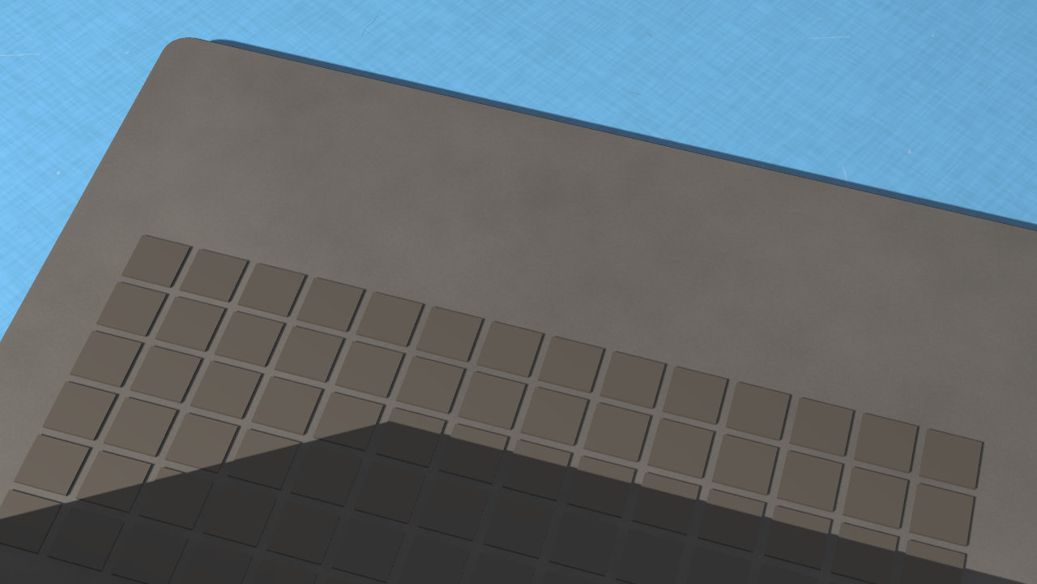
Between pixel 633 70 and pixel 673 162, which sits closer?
pixel 673 162

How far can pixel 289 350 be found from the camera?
53.0cm

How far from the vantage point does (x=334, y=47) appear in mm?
621

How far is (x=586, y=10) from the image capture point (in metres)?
0.635

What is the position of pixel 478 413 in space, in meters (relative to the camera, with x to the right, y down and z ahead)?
(-0.012, 0.035, 0.518)

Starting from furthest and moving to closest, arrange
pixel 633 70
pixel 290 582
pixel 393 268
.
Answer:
pixel 633 70
pixel 393 268
pixel 290 582

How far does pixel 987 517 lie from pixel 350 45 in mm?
272

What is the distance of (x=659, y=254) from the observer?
55.6cm

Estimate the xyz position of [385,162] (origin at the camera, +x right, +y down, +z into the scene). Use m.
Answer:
(-0.043, -0.042, 0.575)

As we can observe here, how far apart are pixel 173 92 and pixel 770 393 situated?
22.3cm

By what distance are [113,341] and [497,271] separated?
0.119m

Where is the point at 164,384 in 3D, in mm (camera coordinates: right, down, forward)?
(-104, 27, 522)

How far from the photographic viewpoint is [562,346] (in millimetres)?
533

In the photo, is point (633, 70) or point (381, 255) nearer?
point (381, 255)

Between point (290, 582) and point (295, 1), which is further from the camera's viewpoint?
point (295, 1)

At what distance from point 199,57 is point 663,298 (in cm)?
18.2

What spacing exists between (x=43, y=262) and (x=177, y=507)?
11.0 cm

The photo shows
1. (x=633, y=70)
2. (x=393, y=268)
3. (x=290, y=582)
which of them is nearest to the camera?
(x=290, y=582)

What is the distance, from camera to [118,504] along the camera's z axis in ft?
1.633

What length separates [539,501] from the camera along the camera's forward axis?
1.649 ft

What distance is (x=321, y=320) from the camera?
1.760 ft

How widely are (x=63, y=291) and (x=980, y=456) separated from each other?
279 millimetres

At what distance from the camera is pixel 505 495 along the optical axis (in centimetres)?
50.4
